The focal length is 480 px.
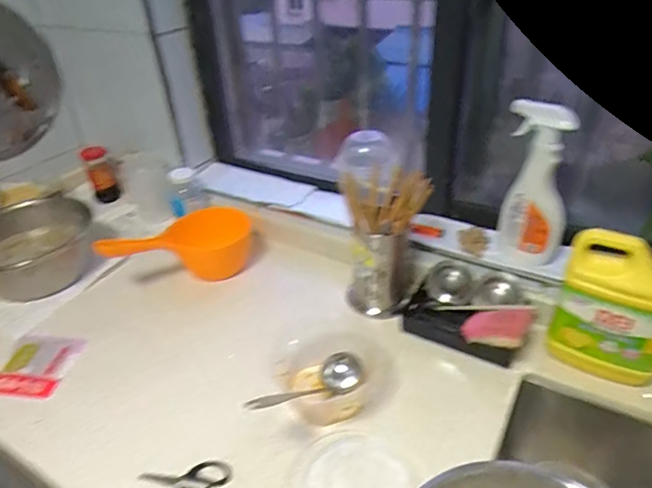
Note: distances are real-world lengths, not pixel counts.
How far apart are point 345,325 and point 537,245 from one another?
0.35m

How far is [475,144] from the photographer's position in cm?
91.9

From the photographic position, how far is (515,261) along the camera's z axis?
83.5cm

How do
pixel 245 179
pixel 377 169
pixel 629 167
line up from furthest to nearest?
pixel 245 179 > pixel 629 167 > pixel 377 169

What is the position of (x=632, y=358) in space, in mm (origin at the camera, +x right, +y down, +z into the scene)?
(431, 162, 678)

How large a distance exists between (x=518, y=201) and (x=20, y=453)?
840mm

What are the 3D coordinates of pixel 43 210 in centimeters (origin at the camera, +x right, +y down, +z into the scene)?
(-63.1, -7.6, 107.5)

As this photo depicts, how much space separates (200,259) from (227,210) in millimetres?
131

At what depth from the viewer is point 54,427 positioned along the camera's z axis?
713mm

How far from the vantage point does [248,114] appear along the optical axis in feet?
4.26

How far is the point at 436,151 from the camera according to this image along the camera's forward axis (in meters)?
0.92

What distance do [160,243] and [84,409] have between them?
0.31 metres

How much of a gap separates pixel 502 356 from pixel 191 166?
82.1 cm

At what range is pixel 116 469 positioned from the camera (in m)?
0.64

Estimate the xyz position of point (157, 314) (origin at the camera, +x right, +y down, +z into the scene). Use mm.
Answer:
(-307, 129, 878)

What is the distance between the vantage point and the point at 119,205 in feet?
4.12

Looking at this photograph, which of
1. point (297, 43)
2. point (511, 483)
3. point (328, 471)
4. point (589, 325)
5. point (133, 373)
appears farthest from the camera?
point (297, 43)

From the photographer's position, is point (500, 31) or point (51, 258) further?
point (51, 258)

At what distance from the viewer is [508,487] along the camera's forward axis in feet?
1.31

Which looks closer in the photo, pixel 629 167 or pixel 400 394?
pixel 400 394

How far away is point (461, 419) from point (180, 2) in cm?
96.2

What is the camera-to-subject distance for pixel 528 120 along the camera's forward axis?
74.4 cm

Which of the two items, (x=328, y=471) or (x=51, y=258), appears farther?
(x=51, y=258)
